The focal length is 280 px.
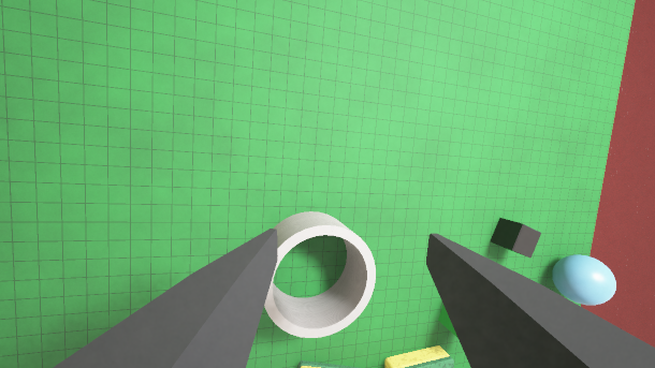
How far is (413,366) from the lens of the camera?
0.290 meters

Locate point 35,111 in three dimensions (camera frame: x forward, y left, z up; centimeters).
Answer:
(19.6, 20.0, 5.0)

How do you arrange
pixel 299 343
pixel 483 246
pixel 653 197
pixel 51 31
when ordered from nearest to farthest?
pixel 51 31
pixel 299 343
pixel 483 246
pixel 653 197

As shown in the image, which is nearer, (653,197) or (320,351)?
(320,351)

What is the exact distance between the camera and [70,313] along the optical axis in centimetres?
21.7

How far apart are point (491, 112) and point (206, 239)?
310mm

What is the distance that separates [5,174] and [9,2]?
0.112 metres

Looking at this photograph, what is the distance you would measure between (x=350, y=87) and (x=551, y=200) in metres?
0.288

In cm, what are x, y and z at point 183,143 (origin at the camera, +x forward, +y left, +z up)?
(22.4, 11.3, 3.2)

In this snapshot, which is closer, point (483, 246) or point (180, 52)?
point (180, 52)

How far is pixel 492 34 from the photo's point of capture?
11.47 inches

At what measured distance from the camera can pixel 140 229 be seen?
22.3 centimetres

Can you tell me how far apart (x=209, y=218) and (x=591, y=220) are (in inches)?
18.25

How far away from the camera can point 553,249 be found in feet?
1.169

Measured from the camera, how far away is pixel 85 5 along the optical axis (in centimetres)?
19.6

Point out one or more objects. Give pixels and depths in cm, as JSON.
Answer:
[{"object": "cube", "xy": [515, 237], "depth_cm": 29.8}, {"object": "ball", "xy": [584, 279], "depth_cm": 31.4}]

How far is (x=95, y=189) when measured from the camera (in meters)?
0.212

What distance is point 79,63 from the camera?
0.200 metres
